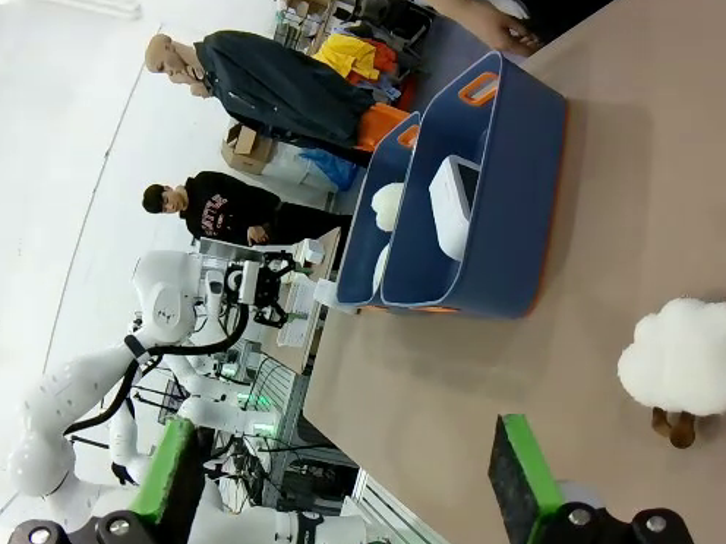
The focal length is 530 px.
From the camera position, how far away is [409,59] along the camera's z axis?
3819mm

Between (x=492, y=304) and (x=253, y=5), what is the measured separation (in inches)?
168.71

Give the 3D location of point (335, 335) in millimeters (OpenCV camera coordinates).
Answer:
(-57, 136, 1124)

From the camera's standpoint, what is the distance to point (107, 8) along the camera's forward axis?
3716 millimetres

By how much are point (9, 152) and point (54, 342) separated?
1.573 m

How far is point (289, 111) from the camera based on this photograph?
201.8 cm

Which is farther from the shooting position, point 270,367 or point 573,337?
point 270,367

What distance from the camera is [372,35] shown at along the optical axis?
3.859 meters

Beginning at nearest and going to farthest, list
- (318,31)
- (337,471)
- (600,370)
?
(600,370), (337,471), (318,31)

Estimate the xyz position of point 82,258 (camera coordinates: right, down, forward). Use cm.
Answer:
(-216.2, -11.7, 370.5)

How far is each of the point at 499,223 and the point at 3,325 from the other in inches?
162.87

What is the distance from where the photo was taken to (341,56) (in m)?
3.652

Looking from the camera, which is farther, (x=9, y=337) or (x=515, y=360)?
(x=9, y=337)

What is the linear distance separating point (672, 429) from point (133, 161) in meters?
4.252

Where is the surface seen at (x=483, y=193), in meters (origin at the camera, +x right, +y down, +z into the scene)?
(0.112, -0.072, 0.477)

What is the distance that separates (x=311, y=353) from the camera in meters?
2.030

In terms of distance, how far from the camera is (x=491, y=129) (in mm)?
485

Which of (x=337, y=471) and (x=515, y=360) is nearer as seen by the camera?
(x=515, y=360)

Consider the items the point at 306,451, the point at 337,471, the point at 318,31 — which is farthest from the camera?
the point at 318,31

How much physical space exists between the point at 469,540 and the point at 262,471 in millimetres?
1758

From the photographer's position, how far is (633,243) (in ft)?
1.310

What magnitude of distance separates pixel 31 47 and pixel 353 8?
8.958ft

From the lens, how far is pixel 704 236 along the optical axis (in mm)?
327
